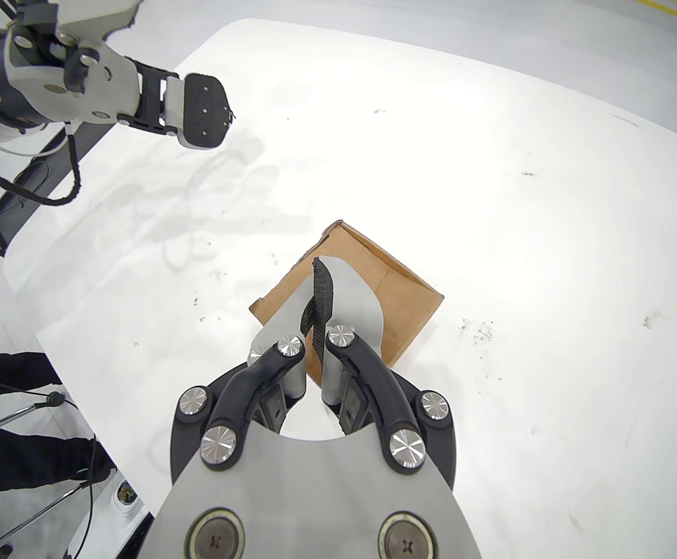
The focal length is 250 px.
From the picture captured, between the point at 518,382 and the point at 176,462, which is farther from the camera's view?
the point at 518,382

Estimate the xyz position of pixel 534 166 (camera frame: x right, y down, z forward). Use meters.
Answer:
(0.209, -0.103, 0.235)

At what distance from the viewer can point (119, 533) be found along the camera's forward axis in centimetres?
45.7

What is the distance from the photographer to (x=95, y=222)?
32.0 cm

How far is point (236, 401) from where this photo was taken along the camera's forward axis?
0.219ft

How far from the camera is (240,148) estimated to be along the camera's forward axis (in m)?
0.317

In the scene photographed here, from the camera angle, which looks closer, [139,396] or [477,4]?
[139,396]

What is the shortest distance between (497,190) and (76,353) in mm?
460

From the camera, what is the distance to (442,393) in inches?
7.31

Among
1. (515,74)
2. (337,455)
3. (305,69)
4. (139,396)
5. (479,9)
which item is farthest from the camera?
(479,9)

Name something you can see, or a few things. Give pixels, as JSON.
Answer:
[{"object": "carton", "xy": [401, 308]}]

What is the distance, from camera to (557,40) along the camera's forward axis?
1.149 meters

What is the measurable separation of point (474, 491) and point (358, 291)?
17.8 cm

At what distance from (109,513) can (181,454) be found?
0.749m

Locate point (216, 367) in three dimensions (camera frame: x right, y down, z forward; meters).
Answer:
(-0.097, 0.087, 0.225)

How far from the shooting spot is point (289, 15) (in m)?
1.571

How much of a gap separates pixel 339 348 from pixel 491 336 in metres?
0.170

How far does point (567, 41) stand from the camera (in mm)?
1136
